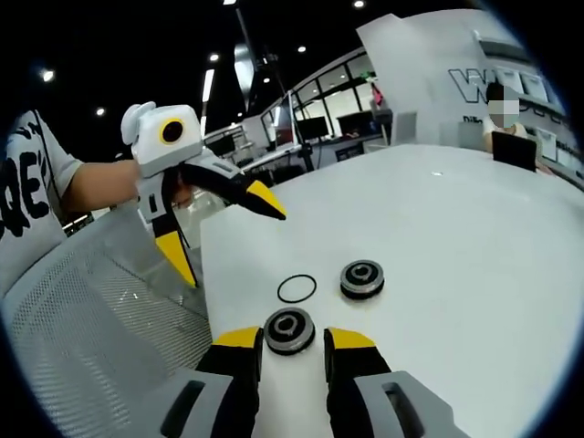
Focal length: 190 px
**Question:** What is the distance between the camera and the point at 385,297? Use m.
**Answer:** 0.157

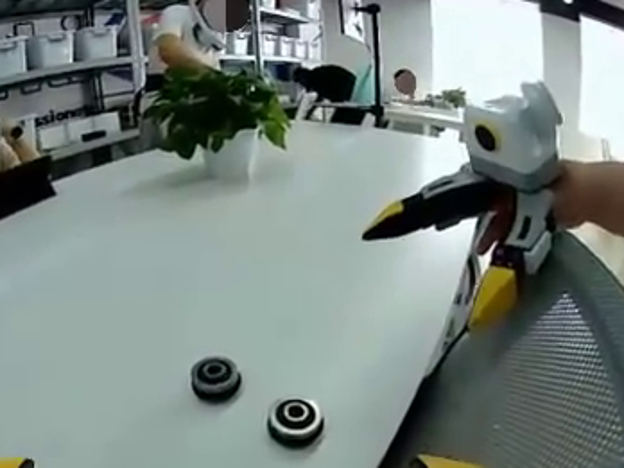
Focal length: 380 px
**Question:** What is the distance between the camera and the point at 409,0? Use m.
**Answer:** 4.490

